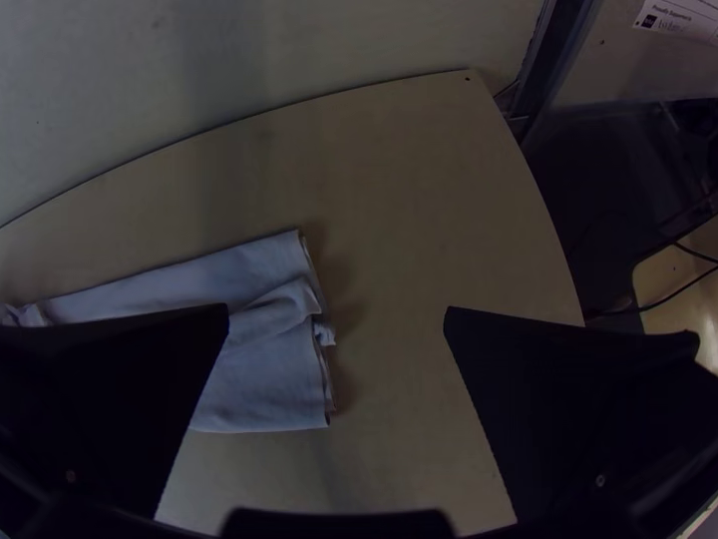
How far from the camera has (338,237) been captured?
14.75 inches

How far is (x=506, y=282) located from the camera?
35.1cm

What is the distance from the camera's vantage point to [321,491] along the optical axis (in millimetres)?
315

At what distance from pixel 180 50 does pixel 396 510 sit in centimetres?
57.0

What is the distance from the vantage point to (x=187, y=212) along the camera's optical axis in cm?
39.4

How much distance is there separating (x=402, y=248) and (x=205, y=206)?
0.24 meters

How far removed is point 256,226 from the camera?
384mm

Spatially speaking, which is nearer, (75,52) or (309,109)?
(75,52)

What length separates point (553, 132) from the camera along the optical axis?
0.64m

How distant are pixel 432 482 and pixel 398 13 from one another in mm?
529

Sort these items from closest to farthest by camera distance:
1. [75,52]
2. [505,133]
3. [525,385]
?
[525,385]
[75,52]
[505,133]

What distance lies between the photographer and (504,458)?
7.6cm

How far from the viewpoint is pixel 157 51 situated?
0.28 meters

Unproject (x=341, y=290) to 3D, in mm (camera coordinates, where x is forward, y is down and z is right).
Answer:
(362, 23, -18)

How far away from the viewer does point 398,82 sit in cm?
41.6

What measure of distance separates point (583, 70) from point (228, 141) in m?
0.62

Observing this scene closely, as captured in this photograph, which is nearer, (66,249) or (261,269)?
(261,269)

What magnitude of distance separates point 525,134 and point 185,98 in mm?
646

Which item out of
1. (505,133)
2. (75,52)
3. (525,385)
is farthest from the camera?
(505,133)

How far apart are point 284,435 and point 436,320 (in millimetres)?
201

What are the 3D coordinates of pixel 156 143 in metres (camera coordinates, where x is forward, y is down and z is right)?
(0.430, -0.186, -0.309)

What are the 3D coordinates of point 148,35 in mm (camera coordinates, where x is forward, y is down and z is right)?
(257, -252, -232)

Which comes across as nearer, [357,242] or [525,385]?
[525,385]
